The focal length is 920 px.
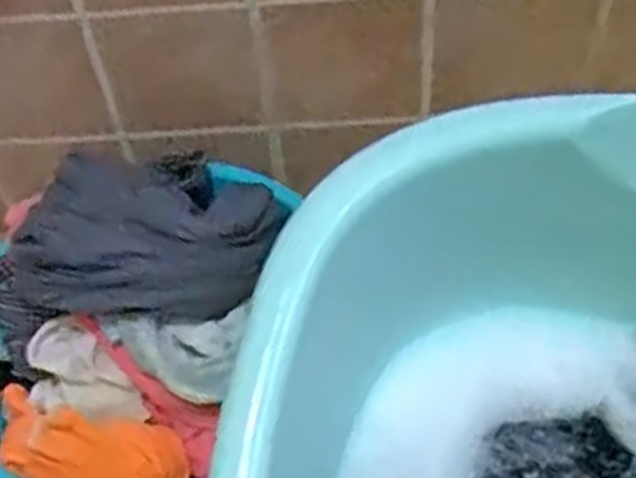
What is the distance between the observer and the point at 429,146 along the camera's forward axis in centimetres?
53.8

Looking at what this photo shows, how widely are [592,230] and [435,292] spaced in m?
0.12

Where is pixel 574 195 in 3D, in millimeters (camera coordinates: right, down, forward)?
(179, -31, 653)

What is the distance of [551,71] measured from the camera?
2.873ft

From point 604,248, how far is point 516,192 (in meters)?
0.08

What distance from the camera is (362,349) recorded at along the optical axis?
0.63 m

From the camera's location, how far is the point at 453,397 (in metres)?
0.62

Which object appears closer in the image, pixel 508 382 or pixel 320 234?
pixel 320 234

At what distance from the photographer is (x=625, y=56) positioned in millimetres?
867

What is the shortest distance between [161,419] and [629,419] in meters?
0.37

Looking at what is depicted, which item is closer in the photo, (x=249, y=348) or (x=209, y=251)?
(x=249, y=348)

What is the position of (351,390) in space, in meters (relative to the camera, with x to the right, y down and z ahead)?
(0.022, 0.103, 0.620)

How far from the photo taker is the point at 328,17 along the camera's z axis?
0.85 meters

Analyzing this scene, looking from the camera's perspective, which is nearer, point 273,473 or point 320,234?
point 320,234

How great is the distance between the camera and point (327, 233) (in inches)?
20.32

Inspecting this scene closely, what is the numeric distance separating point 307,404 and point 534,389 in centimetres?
15.4

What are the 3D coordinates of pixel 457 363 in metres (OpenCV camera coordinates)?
(0.096, 0.086, 0.634)

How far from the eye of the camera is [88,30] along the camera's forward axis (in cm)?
85.2

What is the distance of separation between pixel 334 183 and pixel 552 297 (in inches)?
9.16

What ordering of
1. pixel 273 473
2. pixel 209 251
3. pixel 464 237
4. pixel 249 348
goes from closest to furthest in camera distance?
pixel 249 348
pixel 273 473
pixel 464 237
pixel 209 251

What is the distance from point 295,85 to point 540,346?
0.38 m

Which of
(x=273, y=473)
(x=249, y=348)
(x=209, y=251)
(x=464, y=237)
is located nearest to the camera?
(x=249, y=348)

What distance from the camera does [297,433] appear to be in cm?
60.1
